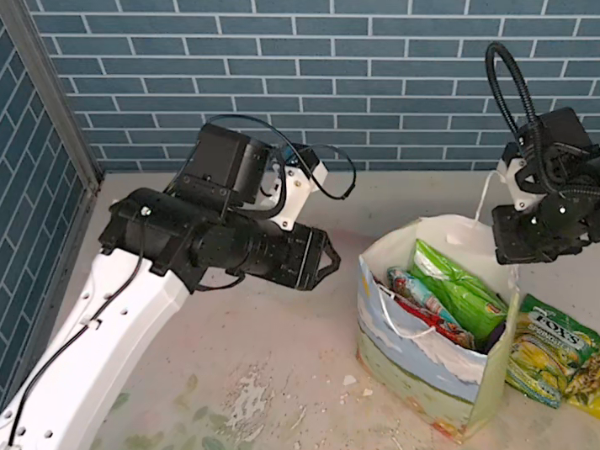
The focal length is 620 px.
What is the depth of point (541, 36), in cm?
103.6
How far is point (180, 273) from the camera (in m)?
0.481
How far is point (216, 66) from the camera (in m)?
1.078
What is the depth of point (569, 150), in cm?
61.7
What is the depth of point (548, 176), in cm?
60.0
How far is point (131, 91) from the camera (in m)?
1.123
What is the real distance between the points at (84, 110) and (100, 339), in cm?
82.7
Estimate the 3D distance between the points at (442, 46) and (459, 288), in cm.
44.3
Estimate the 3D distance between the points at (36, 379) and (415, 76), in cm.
82.2
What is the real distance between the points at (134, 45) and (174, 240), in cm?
70.1
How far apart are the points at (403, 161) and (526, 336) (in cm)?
45.5
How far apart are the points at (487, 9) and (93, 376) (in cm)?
81.8
